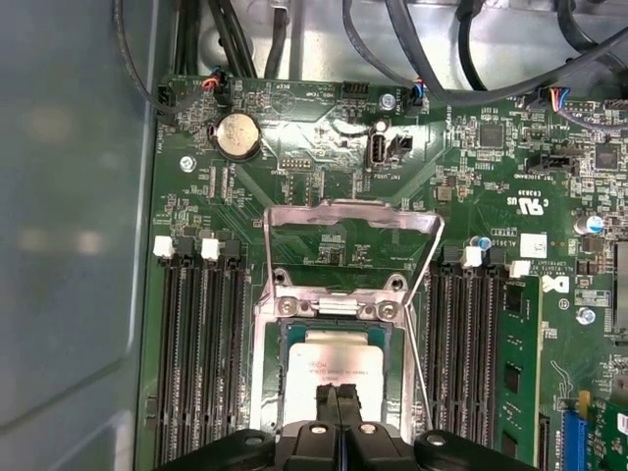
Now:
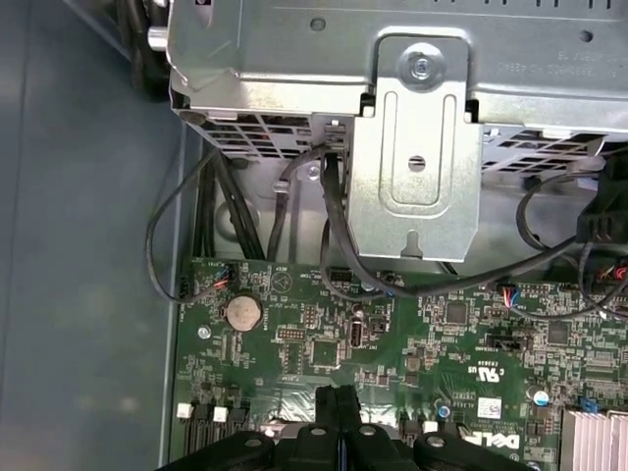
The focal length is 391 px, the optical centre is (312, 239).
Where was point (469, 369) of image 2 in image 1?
[508, 200]
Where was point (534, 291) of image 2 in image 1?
[577, 110]
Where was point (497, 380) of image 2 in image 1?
[541, 212]
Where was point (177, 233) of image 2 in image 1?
[154, 37]
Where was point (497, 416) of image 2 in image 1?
[543, 255]
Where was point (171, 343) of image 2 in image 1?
[145, 175]
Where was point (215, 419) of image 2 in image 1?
[203, 255]
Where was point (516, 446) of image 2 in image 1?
[566, 290]
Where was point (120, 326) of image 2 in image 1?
[77, 74]
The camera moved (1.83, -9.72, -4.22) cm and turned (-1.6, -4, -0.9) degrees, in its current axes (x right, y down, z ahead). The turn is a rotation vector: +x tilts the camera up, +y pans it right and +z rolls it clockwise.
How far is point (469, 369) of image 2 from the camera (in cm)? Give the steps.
In image 1: (508, 200)
Lens distortion: small
Corrected for the turn = (508, 200) rotated by (1.6, 4, 0.9) degrees = (545, 191)
Shift in y = 191 - 369 = -178 px
Pixels from centre = 191 - 239 = -48 px
Depth = (focal length · move down - pixels from centre · move ahead) / shift = (391 · (-9.72) - (-48) · (-4.22)) / (-178) = (-3800.52 - 202.56) / (-178) = -4003.08 / (-178) = 22.5 cm
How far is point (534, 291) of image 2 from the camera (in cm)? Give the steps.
In image 1: (577, 110)
Lens distortion: small
Corrected for the turn = (577, 110) rotated by (1.6, 4, 0.9) degrees = (624, 95)
Shift in y = 95 - 291 = -196 px
Pixels from centre = 95 - 239 = -144 px
Depth = (focal length · move down - pixels from centre · move ahead) / shift = (391 · (-9.72) - (-144) · (-4.22)) / (-196) = (-3800.52 - 607.68) / (-196) = -4408.2 / (-196) = 22.5 cm
